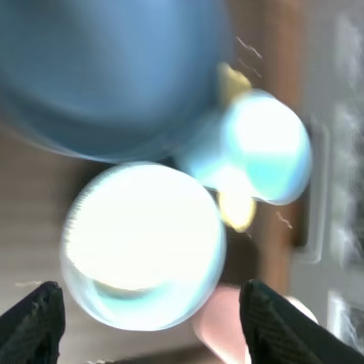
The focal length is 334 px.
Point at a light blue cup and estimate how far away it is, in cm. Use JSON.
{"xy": [264, 149], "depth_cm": 27.2}
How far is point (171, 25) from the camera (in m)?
0.297
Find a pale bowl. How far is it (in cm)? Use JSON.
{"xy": [141, 246], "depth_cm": 28.3}
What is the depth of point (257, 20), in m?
0.365
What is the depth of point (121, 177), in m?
0.250
